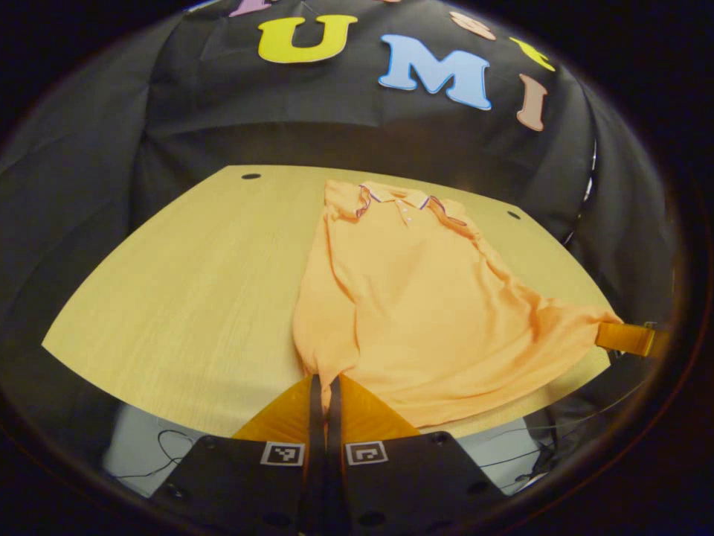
lens-to-orange shirt at x=413, y=298 distance (centimetres): 29.8
deeper of the worktop at x=184, y=298 and the striped collar at x=401, y=203: striped collar
more distant of pixel x=332, y=203 / pixel x=199, y=324: pixel x=332, y=203
foreground pick, pixel x=295, y=436 vs pixel x=183, y=187: pixel x=295, y=436
camera depth of pixel x=141, y=350 (centimetres): 15.9
